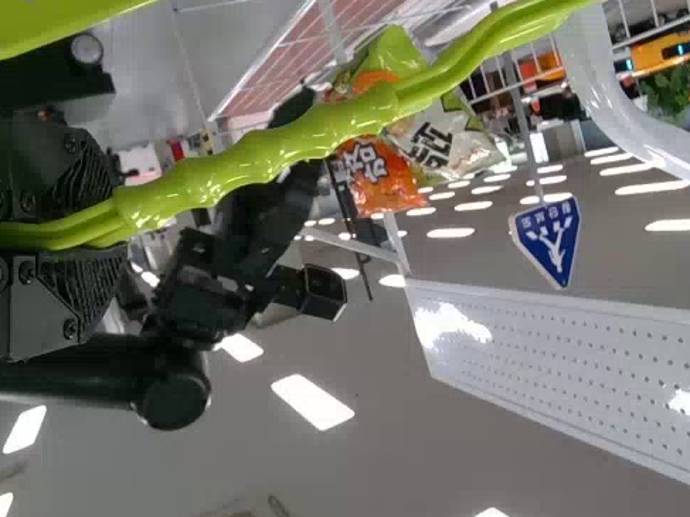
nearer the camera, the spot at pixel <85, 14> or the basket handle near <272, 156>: the basket handle near <272, 156>
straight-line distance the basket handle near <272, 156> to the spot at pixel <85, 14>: 194 millimetres
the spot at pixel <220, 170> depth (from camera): 153 millimetres
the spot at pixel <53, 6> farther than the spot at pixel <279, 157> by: 121 millimetres
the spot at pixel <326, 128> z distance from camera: 152 millimetres
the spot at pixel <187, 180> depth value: 150 millimetres
